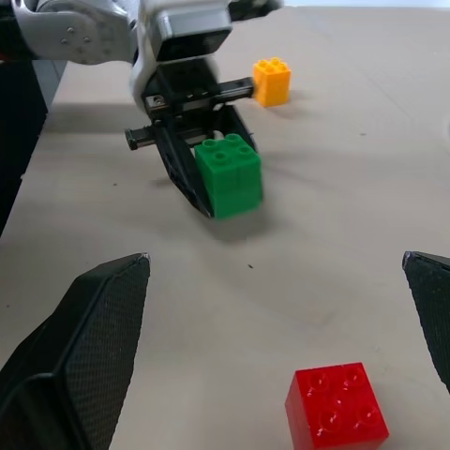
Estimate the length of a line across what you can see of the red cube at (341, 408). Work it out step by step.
Actual size ~ 4.0 cm
Endpoints: (287, 415), (379, 404)
Size in pixels = sqrt((379 - 287)**2 + (415 - 404)**2) = 93 px
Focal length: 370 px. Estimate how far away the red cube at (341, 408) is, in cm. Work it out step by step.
Depth = focal length * actual size / size in pixels = 370 * 4.0 / 93 = 15.9 cm
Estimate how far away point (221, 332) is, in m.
0.205
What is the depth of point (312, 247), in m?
0.252
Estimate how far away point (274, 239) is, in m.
0.253
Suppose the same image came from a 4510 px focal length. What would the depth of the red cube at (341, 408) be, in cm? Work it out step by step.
Depth = focal length * actual size / size in pixels = 4510 * 4.0 / 93 = 194.0 cm
